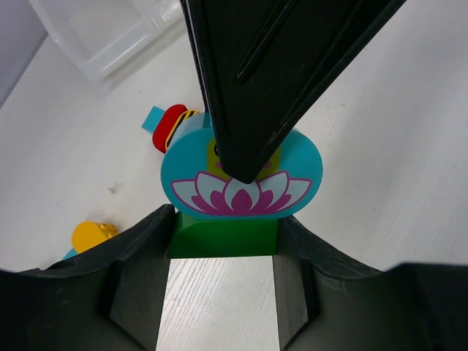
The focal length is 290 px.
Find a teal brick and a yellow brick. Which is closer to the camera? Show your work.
Teal brick: pixel (300, 168), depth ≈ 10.7 cm
Yellow brick: pixel (91, 235), depth ≈ 32.9 cm
Depths: 10.7 < 32.9
Closer to the camera: teal brick
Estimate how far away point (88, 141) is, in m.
0.40
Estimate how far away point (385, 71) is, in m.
0.34
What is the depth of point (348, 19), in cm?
8.1
